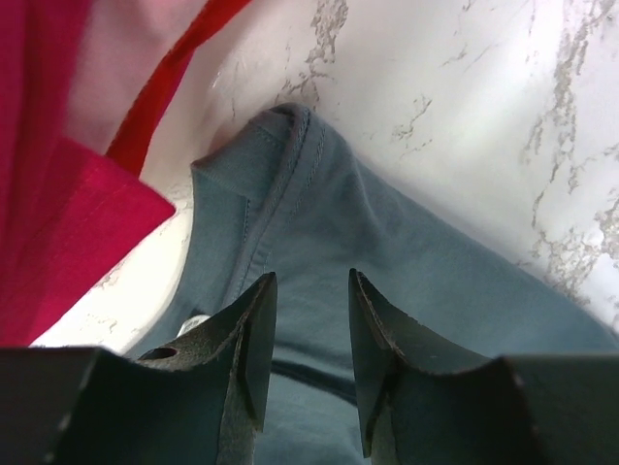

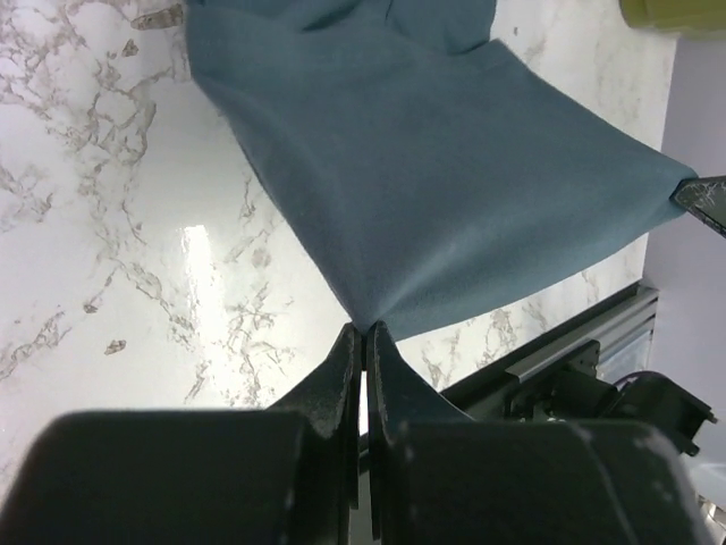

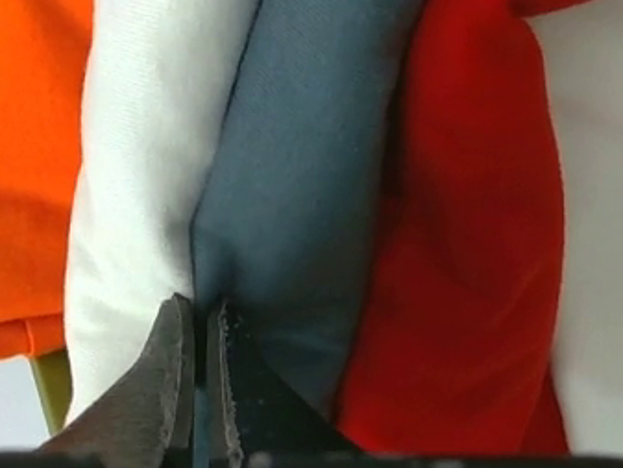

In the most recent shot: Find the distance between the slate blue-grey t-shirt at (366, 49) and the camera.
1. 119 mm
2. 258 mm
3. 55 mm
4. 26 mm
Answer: 1.
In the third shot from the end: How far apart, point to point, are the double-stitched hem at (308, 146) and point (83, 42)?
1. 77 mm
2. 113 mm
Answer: 1.
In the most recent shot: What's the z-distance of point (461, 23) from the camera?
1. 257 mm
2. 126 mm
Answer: 2.
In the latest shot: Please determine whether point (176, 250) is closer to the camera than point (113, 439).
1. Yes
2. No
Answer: 2.
